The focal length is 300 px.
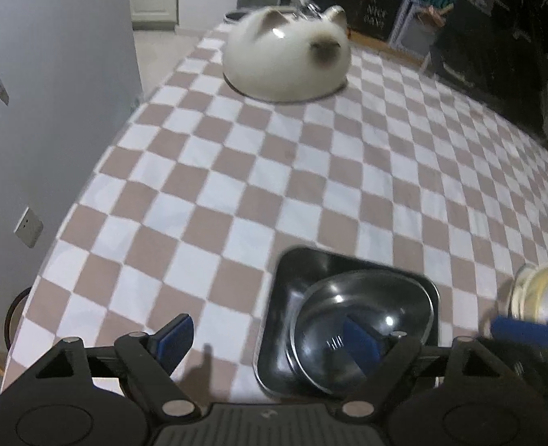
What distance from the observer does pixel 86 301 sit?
0.670 feet

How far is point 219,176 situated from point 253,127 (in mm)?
81

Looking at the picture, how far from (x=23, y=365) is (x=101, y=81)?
3.051 ft

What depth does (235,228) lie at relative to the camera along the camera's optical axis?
25.9 centimetres

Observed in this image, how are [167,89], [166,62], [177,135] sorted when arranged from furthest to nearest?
[166,62], [167,89], [177,135]

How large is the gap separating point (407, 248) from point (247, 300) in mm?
164

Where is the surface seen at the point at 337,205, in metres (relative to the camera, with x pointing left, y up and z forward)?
(-0.061, 0.017, 0.290)

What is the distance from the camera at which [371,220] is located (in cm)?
28.9

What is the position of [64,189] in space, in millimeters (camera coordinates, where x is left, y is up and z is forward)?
(643, 116, 780)

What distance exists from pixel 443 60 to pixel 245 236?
68.24 inches

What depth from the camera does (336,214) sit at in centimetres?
28.5

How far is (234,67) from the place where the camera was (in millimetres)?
331

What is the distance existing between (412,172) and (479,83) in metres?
1.55

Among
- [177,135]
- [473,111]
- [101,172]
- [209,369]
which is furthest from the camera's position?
[473,111]

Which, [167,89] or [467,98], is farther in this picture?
[467,98]

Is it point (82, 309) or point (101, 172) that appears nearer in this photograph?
point (82, 309)

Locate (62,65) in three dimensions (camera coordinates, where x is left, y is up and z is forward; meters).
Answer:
(0.565, 0.443, 0.602)

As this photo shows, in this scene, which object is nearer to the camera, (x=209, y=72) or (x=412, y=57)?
(x=209, y=72)

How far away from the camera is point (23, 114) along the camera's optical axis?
0.53 meters

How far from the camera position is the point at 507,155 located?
0.43 meters

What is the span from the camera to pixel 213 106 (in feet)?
1.11

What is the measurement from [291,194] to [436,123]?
300 millimetres

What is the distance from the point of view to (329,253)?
0.25m
